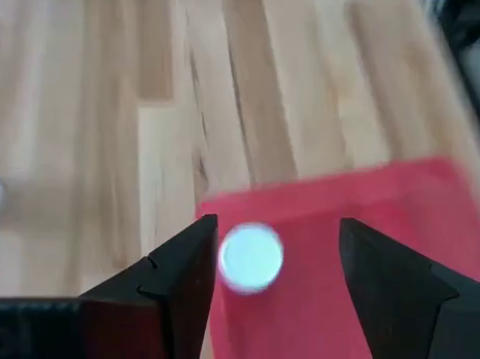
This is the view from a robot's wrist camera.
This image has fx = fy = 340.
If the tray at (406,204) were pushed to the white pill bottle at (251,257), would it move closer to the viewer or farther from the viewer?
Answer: closer
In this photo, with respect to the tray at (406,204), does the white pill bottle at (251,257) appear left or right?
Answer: left
